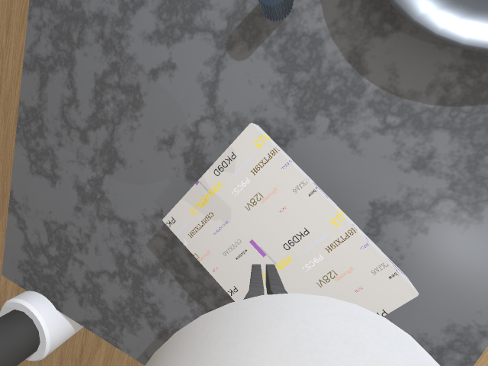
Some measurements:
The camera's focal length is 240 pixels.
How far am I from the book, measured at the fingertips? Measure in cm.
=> 5.2 centimeters
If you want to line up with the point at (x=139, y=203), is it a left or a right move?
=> left
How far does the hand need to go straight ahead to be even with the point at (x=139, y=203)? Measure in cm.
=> 11.1 centimeters
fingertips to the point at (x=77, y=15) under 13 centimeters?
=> no
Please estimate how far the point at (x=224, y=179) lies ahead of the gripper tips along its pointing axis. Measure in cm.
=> 5.7 centimeters
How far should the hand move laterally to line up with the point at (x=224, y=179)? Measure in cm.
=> left: 2.9 centimeters
